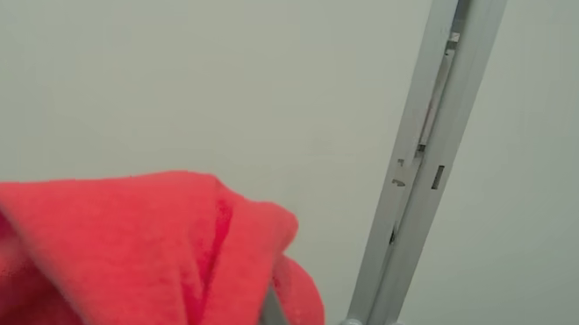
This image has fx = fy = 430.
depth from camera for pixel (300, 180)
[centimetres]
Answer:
60.7 centimetres
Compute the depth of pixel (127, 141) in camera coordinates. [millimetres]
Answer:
556 millimetres
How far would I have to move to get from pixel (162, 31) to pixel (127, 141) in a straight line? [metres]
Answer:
0.153 metres
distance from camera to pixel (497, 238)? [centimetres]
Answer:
66.6 centimetres
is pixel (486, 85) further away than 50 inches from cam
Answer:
no
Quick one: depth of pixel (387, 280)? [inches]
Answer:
26.5 inches
